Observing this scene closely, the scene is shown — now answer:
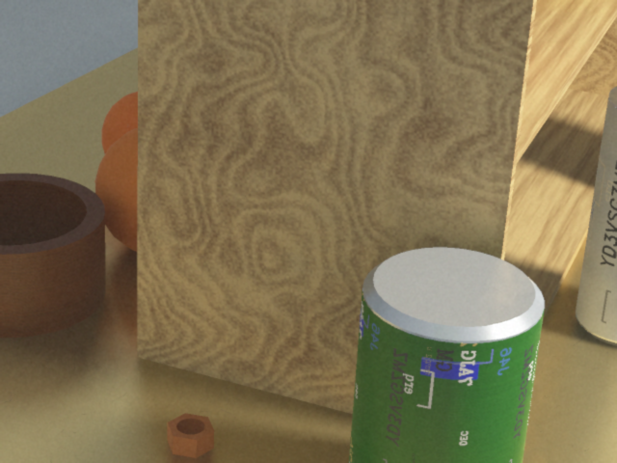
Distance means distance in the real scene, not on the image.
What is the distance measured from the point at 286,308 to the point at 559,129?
38.4 cm

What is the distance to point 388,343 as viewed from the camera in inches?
23.58

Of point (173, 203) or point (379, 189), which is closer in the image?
point (379, 189)

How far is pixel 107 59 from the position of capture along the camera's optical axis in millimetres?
3129

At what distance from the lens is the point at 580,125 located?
41.12 inches

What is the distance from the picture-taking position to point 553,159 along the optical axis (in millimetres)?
991

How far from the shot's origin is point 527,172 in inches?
38.23

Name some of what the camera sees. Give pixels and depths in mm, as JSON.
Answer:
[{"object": "nut", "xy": [190, 435], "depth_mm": 685}]

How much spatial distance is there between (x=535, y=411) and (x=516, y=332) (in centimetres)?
15.4

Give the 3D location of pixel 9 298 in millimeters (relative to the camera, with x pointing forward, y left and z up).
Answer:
(761, 150, -34)

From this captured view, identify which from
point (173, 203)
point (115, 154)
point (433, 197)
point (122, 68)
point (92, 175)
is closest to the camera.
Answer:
point (433, 197)

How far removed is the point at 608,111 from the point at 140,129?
0.234 m

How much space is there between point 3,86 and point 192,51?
236.6cm

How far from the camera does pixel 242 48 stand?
0.666 meters

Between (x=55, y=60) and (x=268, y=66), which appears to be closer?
(x=268, y=66)

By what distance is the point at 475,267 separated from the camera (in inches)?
24.83

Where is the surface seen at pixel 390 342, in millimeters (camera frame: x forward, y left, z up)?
(598, -33, -44)

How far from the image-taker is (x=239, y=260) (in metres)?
0.714
